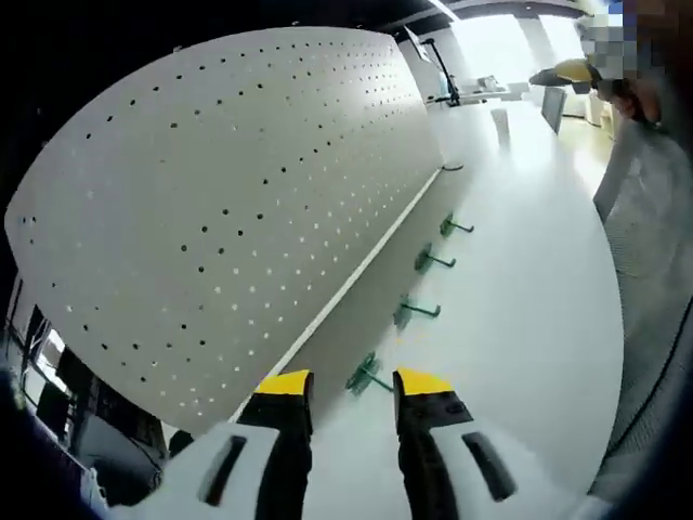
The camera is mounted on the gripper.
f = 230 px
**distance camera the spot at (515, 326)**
16.8 cm

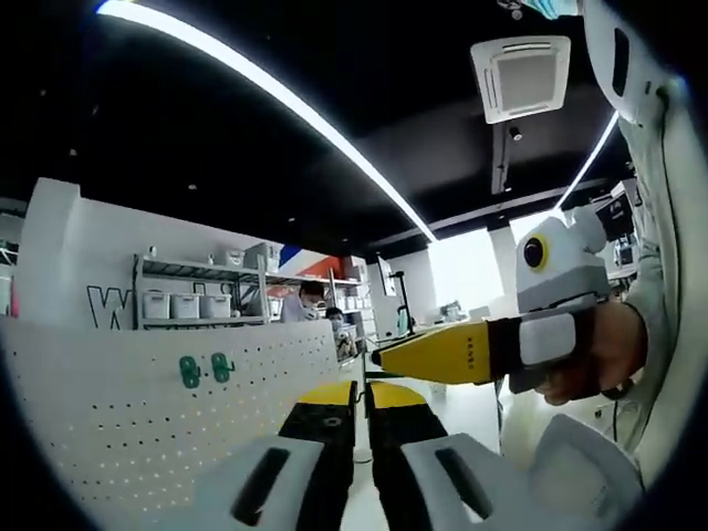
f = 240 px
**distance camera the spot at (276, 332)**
38.3 cm

